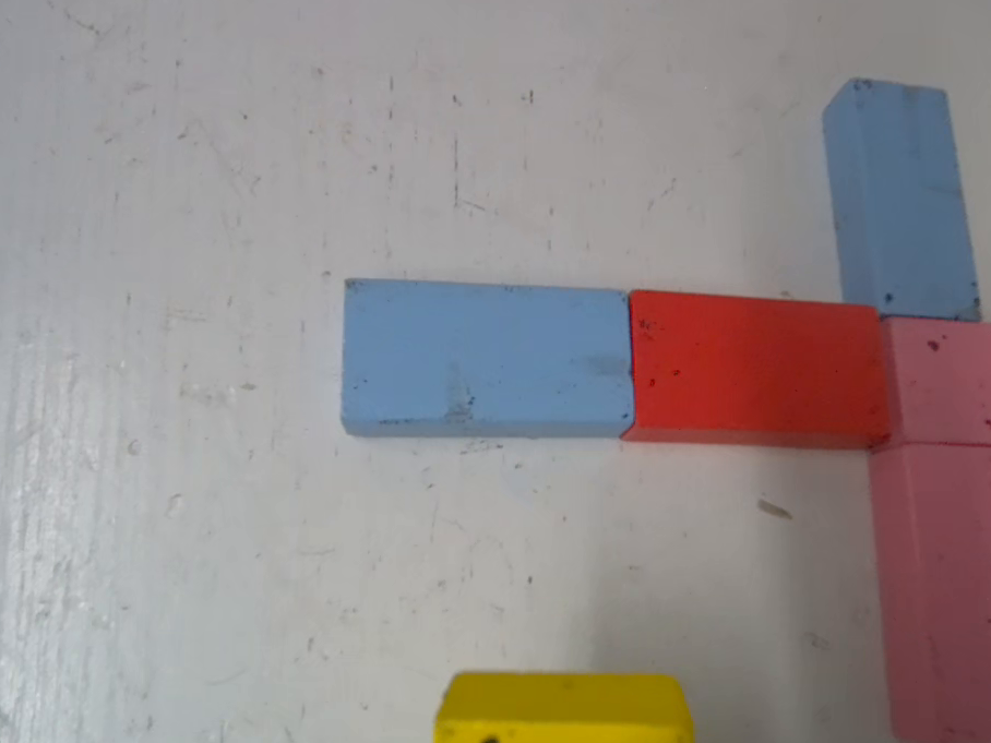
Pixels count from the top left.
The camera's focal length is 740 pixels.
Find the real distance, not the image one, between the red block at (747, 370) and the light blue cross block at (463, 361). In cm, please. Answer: My estimate is 6.3 centimetres.
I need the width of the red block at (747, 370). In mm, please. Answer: Around 31 millimetres, I'd say.
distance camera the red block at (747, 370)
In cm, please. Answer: That's 16.4 centimetres.
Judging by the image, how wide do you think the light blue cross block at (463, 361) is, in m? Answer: Probably around 0.030 metres.
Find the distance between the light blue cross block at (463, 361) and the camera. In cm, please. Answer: Estimated at 15.2 centimetres.
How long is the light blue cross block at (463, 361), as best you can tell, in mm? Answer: Roughly 60 millimetres.
